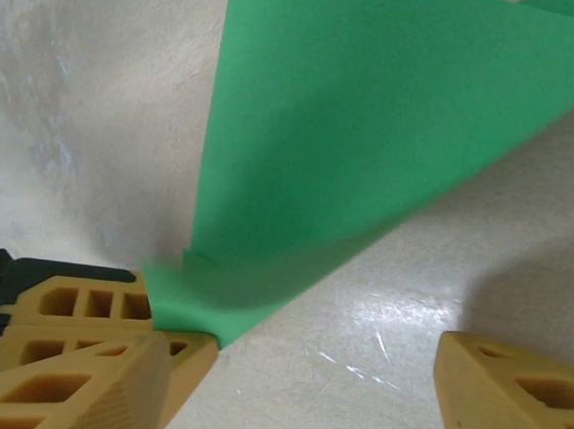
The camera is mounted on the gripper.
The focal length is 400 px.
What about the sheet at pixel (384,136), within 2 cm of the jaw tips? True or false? False.
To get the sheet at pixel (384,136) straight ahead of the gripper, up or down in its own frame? Up.
